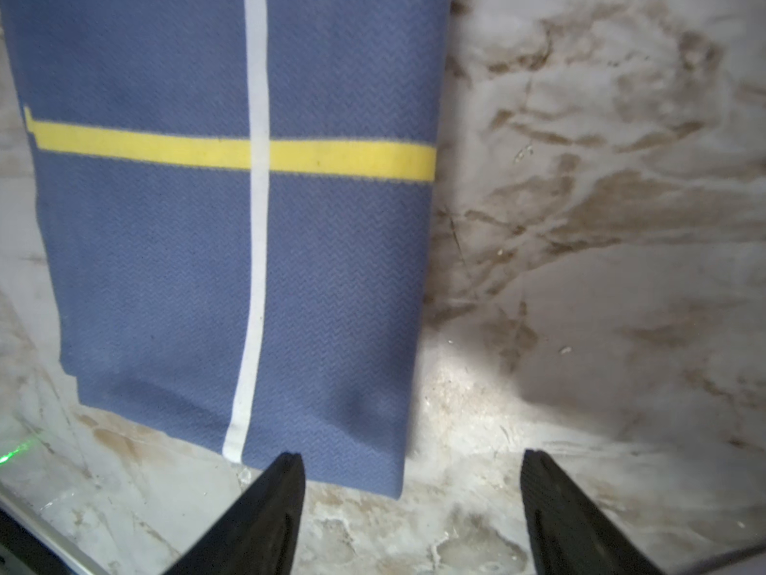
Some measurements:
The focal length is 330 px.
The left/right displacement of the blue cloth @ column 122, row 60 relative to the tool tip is 10 centimetres left.
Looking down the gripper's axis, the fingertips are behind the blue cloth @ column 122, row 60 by 6 centimetres.
